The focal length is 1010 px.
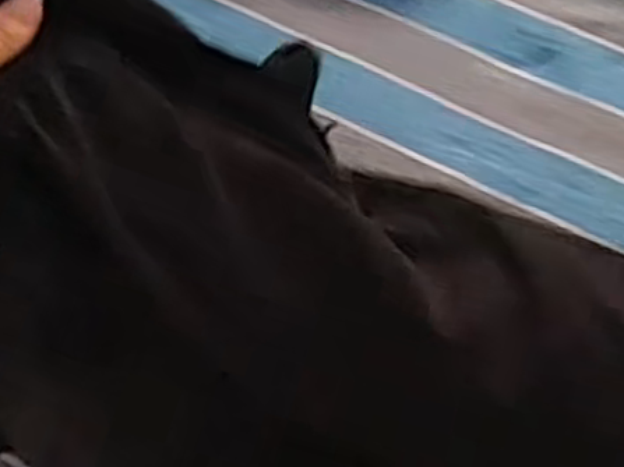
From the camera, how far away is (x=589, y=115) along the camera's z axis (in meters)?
0.751

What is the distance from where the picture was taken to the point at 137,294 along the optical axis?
55.6cm

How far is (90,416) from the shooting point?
1.927ft

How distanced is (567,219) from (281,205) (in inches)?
10.70

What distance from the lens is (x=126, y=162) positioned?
20.46 inches

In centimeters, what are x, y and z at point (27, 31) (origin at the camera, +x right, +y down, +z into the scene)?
(-13.7, -9.9, 50.1)

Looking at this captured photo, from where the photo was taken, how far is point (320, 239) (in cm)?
56.3

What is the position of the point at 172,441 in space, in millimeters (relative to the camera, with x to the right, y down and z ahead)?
(-80, 120, 611)

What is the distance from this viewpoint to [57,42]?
504 mm

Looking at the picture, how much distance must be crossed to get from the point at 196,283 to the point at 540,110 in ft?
1.093

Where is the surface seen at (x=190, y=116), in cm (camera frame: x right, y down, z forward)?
(-6.3, -6.2, 53.5)

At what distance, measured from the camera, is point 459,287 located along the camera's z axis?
0.590m

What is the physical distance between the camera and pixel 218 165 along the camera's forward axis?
0.538 metres

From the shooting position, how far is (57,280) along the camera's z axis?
53.3 centimetres

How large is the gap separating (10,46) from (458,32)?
1.330ft

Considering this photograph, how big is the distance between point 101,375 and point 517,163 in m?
0.346
